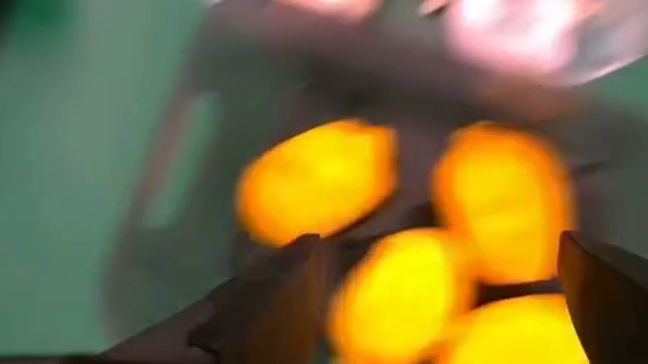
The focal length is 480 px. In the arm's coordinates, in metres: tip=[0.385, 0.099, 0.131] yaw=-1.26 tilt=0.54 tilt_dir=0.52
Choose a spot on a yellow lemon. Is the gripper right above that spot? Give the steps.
Yellow lemon: at (408, 289)
Where the gripper would land: (442, 260)
Error right in the image ≈ -0.014 m
Error up in the image ≈ -0.012 m
Image right, in the arm's axes = (cos(yaw), sin(yaw)) = (cos(-1.26), sin(-1.26)) = (0.306, -0.952)
Image up, in the arm's axes = (-sin(yaw), cos(yaw)) = (0.952, 0.306)
Move = error right × image right + error up × image up = -0.014 × (0.306, -0.952) + (-0.012) × (0.952, 0.306) = (-0.016, 0.010) m
Goal = tip + move = (0.385, 0.099) + (-0.016, 0.010) = (0.369, 0.109) m
Distance to move = √((-0.016)² + 0.010²) = 0.019 m
Lined up (within 0.02 m)? 0.019 < 0.02, so yes
